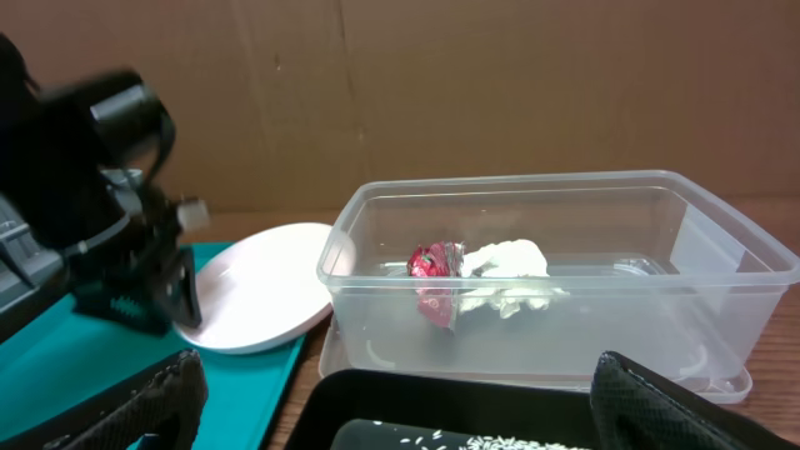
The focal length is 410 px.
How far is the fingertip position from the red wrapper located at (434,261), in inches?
12.4 inches.
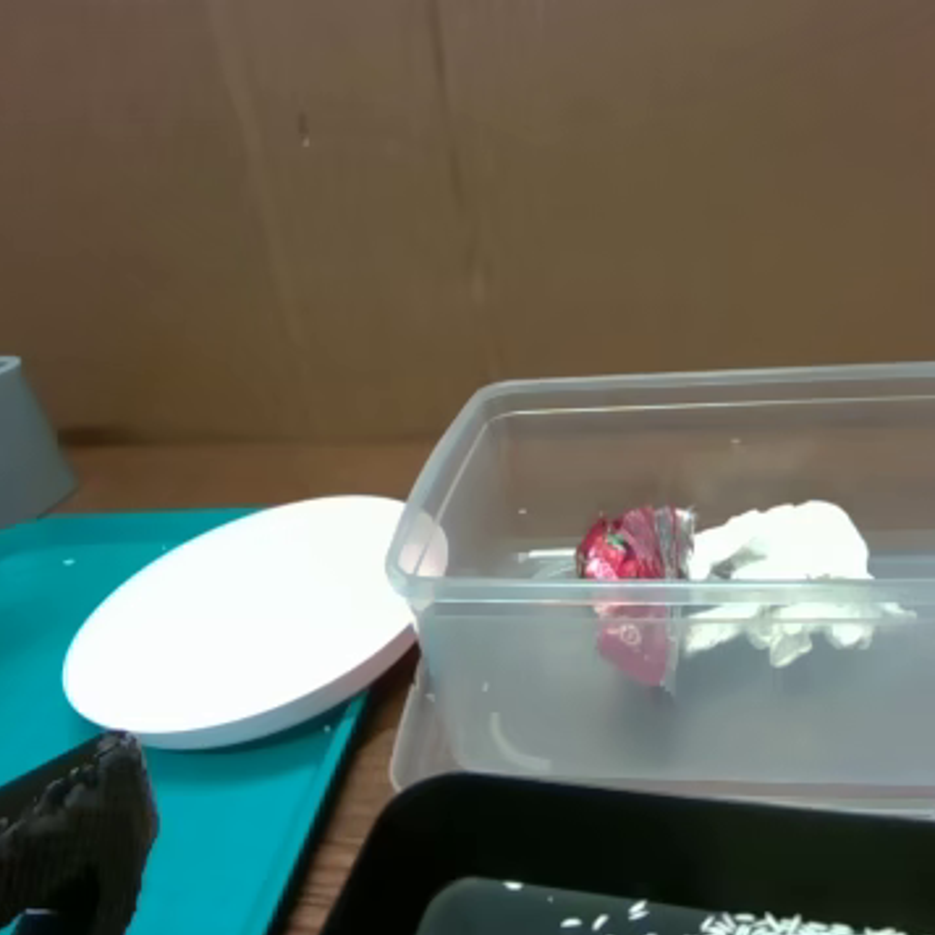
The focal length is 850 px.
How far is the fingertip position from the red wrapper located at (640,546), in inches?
12.3 inches.
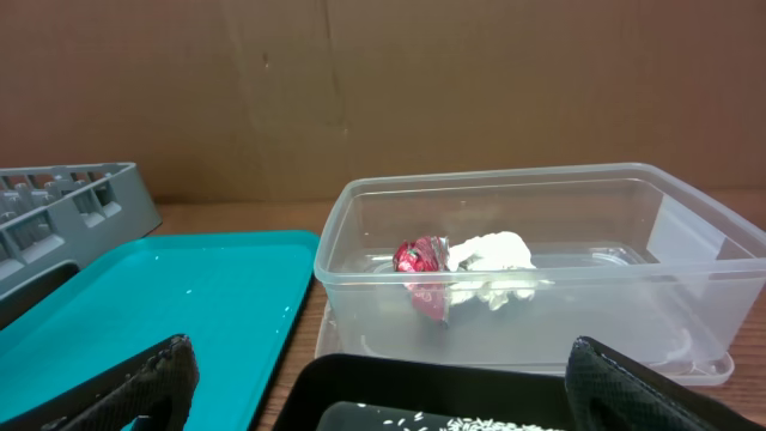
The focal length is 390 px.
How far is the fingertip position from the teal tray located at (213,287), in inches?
15.8 inches.
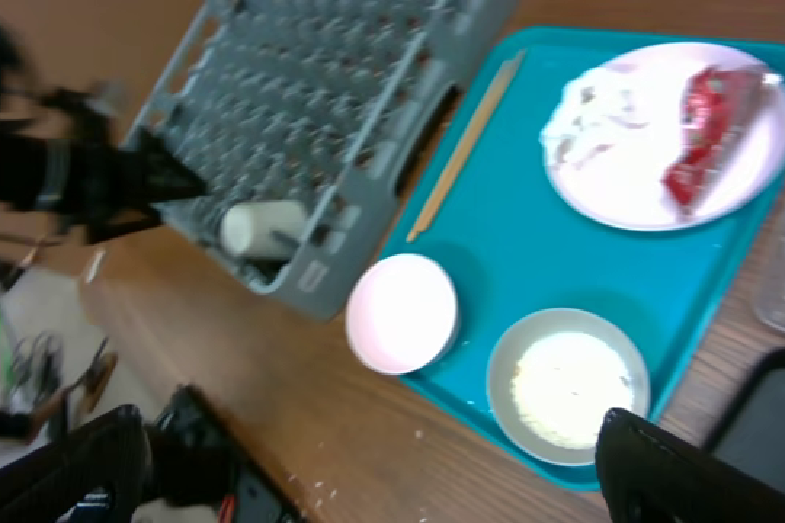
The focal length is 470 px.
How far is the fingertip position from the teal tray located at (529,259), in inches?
15.7 inches.
